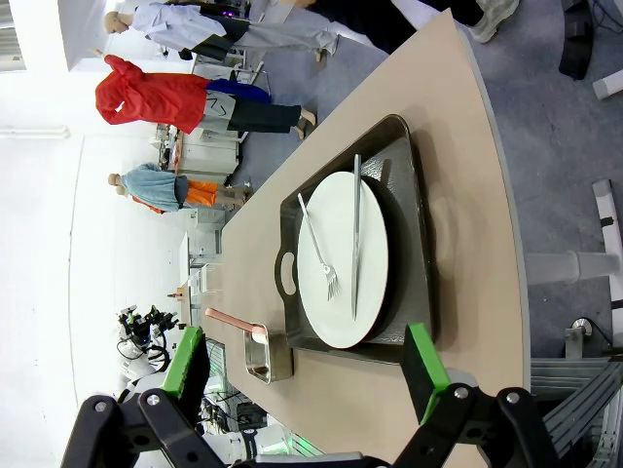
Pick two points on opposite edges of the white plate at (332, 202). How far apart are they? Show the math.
True span ≈ 25.3 cm
Edge pixels: (342, 173), (342, 347)
Span in pixels = 347 − 173 = 174 px
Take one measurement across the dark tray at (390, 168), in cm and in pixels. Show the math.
True span ≈ 28.9 cm
Edge pixels: (340, 153), (361, 358)
Span in pixels = √((361 − 340)² + (358 − 153)²) = 206 px
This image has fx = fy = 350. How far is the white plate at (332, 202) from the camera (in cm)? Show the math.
Distance = focal length × true span / span in pixels = 350 × 25.3 / 174 = 50.9 cm
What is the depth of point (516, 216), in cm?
28.6
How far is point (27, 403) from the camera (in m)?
3.221
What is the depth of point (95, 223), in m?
4.293
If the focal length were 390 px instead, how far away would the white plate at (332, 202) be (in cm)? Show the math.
Distance = focal length × true span / span in pixels = 390 × 25.3 / 174 = 56.7 cm
